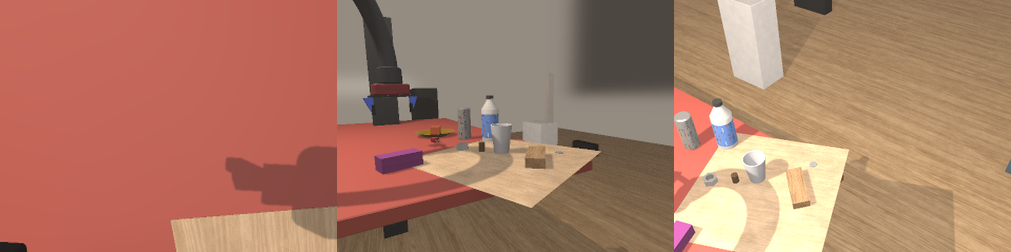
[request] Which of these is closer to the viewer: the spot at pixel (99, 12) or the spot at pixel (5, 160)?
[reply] The spot at pixel (99, 12).
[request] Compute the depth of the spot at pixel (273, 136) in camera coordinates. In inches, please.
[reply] About 9.6 inches.
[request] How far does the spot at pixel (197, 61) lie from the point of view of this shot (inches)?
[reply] About 9.3 inches.
